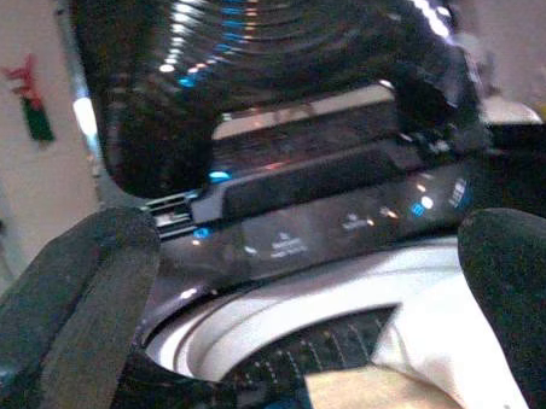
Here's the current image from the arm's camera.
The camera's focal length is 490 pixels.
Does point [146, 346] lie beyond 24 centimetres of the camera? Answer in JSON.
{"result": true}
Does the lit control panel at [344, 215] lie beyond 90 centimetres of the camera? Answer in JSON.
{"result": false}
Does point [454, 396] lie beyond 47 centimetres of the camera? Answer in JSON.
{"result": false}
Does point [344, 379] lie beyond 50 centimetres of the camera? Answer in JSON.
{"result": false}
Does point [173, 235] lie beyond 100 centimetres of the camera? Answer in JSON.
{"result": false}
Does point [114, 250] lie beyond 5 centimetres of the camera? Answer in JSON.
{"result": true}
